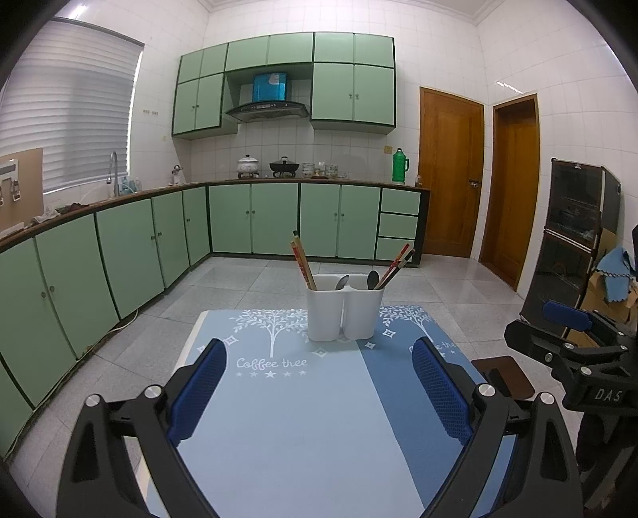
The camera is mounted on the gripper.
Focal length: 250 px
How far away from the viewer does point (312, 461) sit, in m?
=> 0.249
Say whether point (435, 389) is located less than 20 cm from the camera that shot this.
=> Yes
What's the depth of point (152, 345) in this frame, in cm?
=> 108.6
